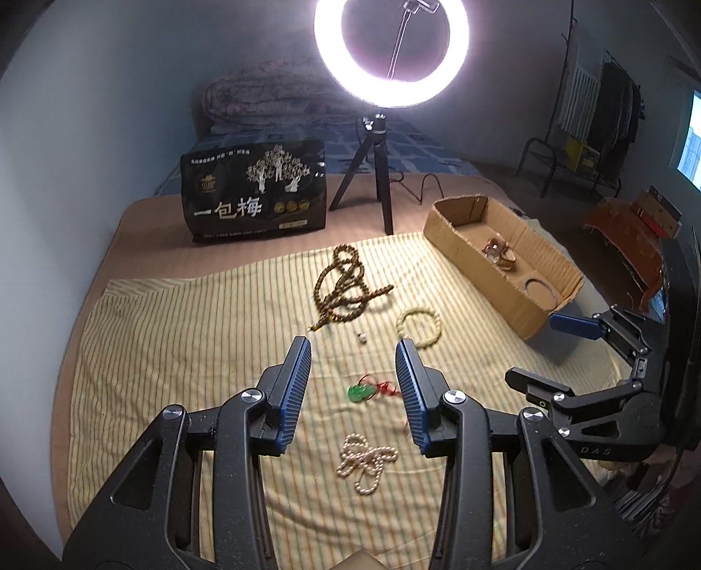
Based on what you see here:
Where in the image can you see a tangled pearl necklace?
[367, 461]

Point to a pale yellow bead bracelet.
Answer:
[419,327]

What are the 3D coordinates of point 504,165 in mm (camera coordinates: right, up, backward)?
(1291, 934, -1876)

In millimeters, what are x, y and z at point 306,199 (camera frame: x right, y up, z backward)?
(-70, 122, -410)

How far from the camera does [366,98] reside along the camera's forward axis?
0.329 metres

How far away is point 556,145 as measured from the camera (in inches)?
56.86

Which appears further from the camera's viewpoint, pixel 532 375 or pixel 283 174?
pixel 283 174

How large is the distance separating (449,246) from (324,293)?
202 millimetres

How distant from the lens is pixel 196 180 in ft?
1.151

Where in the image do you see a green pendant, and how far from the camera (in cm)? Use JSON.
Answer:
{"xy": [362, 391], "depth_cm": 25.8}

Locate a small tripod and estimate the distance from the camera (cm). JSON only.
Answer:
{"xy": [383, 175], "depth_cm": 42.5}

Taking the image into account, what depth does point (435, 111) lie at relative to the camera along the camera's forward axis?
1540mm

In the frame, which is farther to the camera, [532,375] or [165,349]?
[165,349]

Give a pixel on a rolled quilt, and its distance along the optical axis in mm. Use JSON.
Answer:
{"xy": [263, 101], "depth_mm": 897}

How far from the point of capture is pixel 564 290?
361mm

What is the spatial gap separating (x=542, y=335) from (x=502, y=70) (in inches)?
80.51

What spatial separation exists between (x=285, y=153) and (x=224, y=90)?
80.6 centimetres

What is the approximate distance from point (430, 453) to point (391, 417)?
0.667ft

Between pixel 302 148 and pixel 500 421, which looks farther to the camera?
pixel 302 148

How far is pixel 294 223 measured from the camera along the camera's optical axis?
427 mm

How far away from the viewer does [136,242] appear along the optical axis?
391mm

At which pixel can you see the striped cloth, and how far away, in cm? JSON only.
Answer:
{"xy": [184, 351], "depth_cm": 26.4}

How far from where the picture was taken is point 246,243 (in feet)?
1.369
